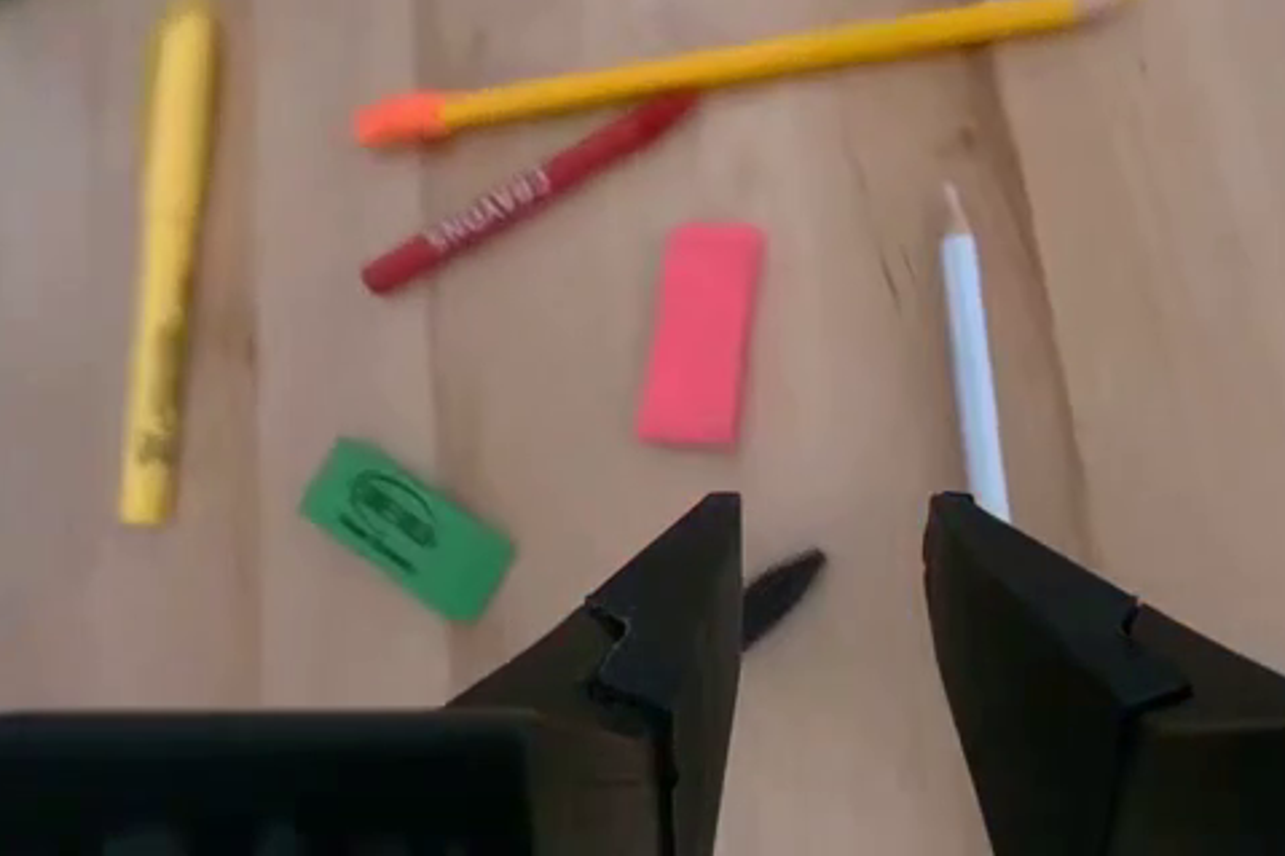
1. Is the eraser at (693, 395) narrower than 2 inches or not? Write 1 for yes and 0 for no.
1
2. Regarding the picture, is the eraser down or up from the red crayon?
Down.
